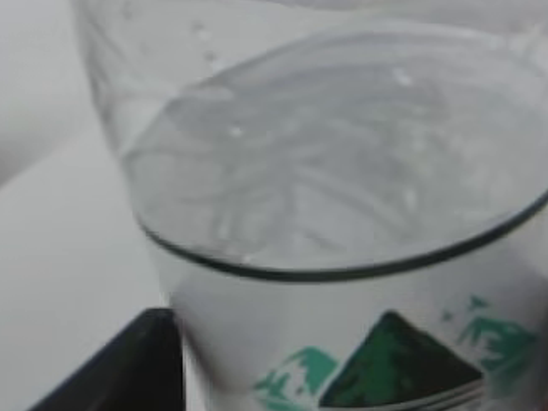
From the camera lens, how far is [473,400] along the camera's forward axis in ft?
0.36

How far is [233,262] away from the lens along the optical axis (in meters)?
0.10

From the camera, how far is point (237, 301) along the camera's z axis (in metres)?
0.10

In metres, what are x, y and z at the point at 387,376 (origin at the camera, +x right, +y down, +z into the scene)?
(0.014, 0.022, 0.104)

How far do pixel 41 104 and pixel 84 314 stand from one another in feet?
0.59

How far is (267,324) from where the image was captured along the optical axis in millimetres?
103

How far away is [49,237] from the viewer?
340 millimetres

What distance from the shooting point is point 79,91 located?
44.5 cm

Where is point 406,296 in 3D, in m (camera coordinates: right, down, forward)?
(0.016, 0.011, 0.098)

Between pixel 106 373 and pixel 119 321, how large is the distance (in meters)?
0.19

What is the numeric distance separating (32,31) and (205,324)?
0.46 meters

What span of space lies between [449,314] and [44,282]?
240 millimetres

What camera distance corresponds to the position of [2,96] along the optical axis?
1.509 feet

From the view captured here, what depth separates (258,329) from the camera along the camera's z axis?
0.342 feet

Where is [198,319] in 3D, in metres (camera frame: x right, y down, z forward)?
(-0.010, 0.015, 0.112)

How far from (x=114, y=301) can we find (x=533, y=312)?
0.21 m

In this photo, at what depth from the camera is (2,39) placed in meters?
0.53
